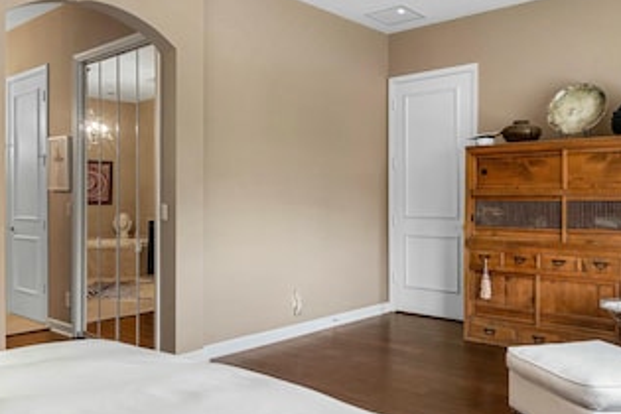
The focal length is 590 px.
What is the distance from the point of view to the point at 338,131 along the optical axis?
5.38 metres

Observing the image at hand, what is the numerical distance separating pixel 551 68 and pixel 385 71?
1.72 m

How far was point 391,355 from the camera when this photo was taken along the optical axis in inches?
169

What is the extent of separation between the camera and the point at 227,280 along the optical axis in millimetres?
4496

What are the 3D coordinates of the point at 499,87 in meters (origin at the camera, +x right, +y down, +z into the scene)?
(1.67, -1.04, 5.02)

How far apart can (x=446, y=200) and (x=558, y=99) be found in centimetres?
145

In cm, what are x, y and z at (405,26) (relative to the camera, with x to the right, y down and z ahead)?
(94, -175, 564)

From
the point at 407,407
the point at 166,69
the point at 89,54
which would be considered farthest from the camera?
the point at 89,54

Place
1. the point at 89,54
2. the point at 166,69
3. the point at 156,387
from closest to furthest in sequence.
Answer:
the point at 156,387
the point at 166,69
the point at 89,54

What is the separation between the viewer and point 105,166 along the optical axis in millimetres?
4817

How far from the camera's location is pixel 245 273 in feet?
15.2

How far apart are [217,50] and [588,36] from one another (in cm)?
286

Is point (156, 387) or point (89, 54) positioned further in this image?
point (89, 54)

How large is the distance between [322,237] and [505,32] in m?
2.40

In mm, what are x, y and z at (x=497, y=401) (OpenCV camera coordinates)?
(1087, 1116, 3325)

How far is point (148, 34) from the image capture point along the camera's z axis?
3988 mm

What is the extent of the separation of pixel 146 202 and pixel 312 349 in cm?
167

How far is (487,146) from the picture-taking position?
179 inches

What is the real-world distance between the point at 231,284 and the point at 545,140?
261 cm

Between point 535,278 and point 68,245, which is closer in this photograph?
point 535,278

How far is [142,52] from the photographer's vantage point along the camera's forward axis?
14.8 ft

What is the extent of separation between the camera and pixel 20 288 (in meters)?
5.62
